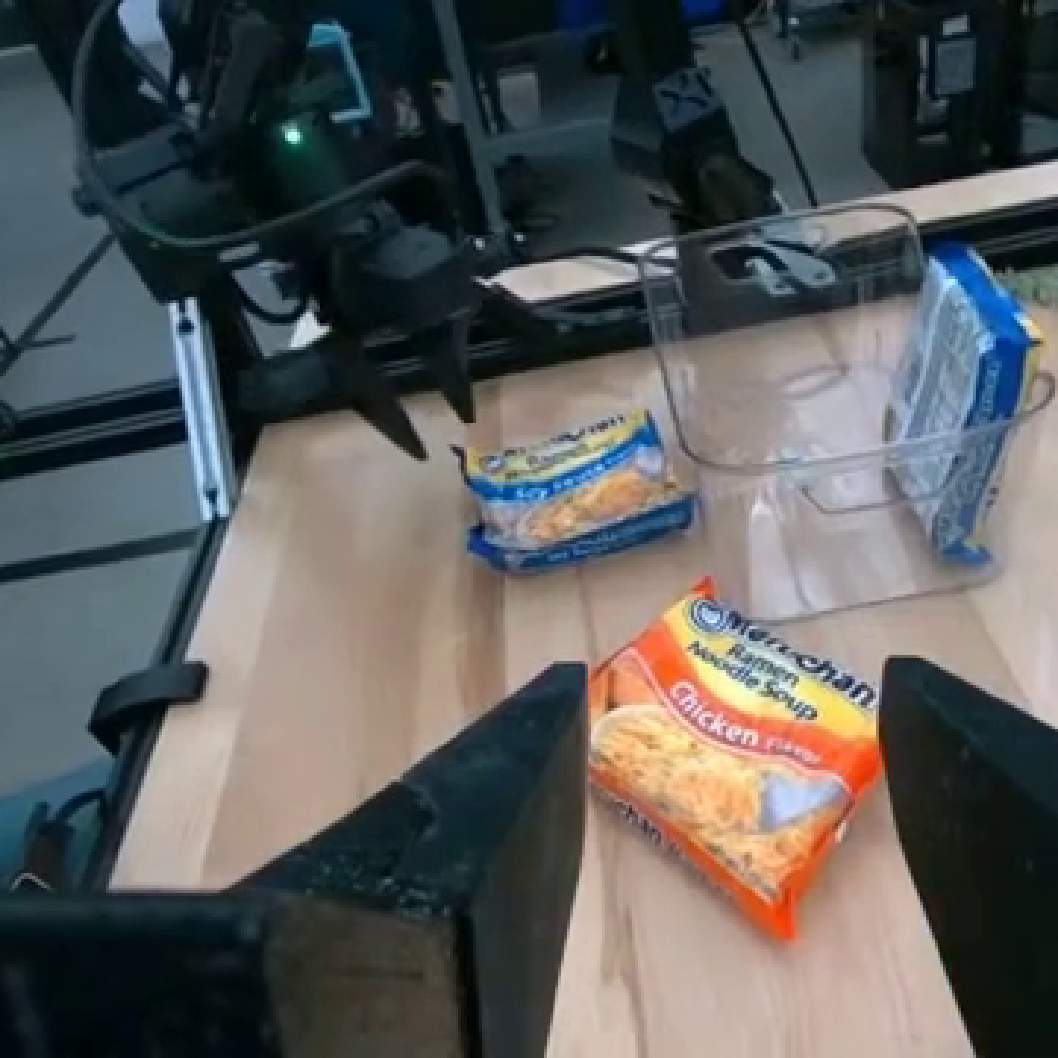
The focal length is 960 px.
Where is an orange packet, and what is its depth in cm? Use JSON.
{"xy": [739, 747], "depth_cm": 38.5}
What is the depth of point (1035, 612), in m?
0.453
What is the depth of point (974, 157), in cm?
280.1
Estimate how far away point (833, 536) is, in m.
0.433
